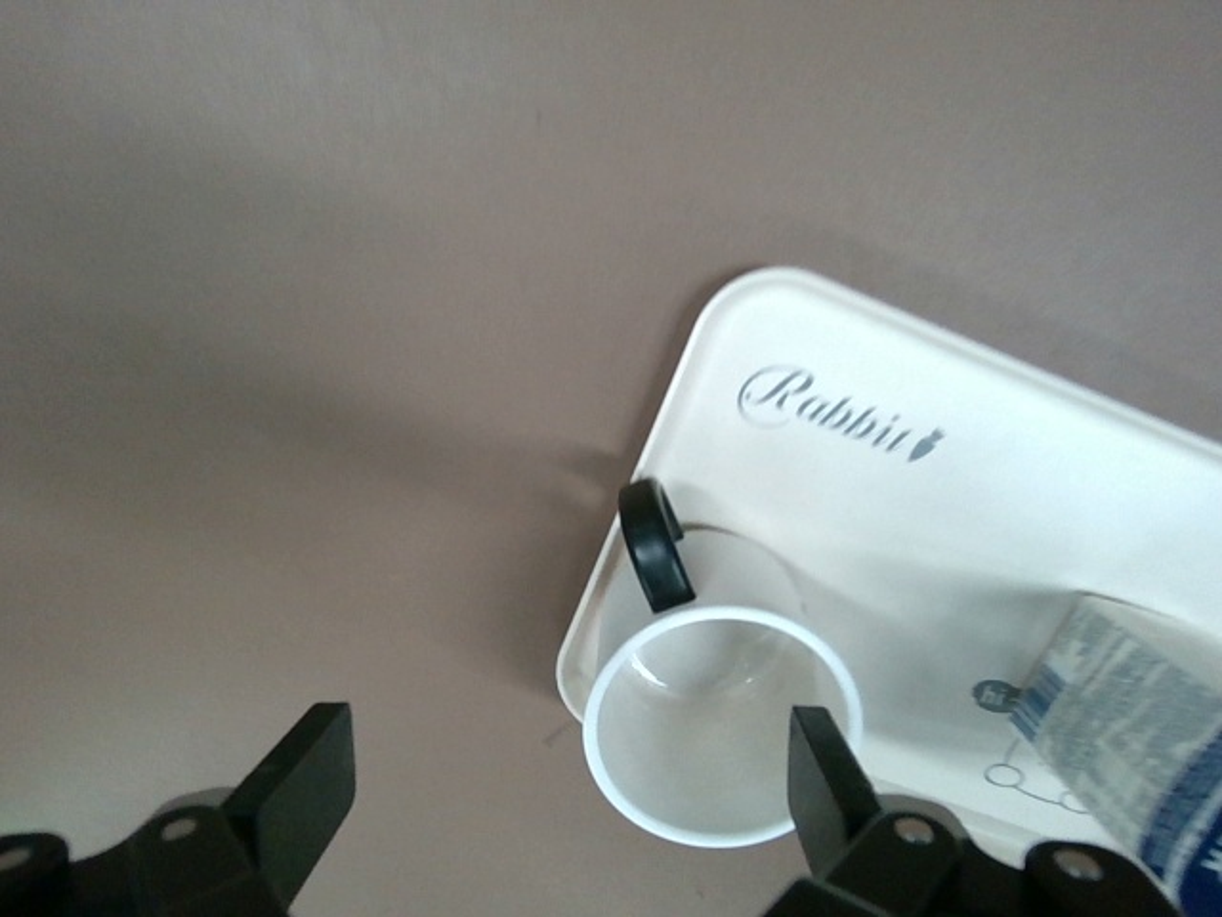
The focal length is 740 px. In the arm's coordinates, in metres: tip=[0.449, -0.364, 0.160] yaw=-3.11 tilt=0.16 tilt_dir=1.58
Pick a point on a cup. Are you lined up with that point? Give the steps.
Cup: pixel (701, 679)
Spot straight below the gripper: (594, 514)
Error right in the image ≈ 0.048 m
Error up in the image ≈ -0.079 m
Image right, in the arm's axes = (cos(yaw), sin(yaw)) = (cos(-3.11), sin(-3.11)) = (-1.000, -0.032)
Image up, in the arm's axes = (-sin(yaw), cos(yaw)) = (0.032, -1.000)
Move = error right × image right + error up × image up = 0.048 × (-1.000, -0.032) + (-0.079) × (0.032, -1.000) = (-0.051, 0.077) m
Target = tip + move = (0.449, -0.364) + (-0.051, 0.077) = (0.398, -0.287) m
Distance to move = √((-0.051)² + 0.077²) = 0.092 m
Lined up (within 0.02 m)? 0.092 ≥ 0.02, so no
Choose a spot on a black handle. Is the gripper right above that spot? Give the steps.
Black handle: pixel (652, 526)
Spot straight below the gripper: (594, 514)
Error right in the image ≈ 0.023 m
Error up in the image ≈ 0.018 m
Image right, in the arm's axes = (cos(yaw), sin(yaw)) = (cos(-3.11), sin(-3.11)) = (-1.000, -0.032)
Image up, in the arm's axes = (-sin(yaw), cos(yaw)) = (0.032, -1.000)
Move = error right × image right + error up × image up = 0.023 × (-1.000, -0.032) + 0.018 × (0.032, -1.000) = (-0.022, -0.019) m
Target = tip + move = (0.449, -0.364) + (-0.022, -0.019) = (0.427, -0.383) m
Distance to move = √((-0.022)² + (-0.019)²) = 0.029 m
Lined up (within 0.02 m)? 0.029 ≥ 0.02, so no
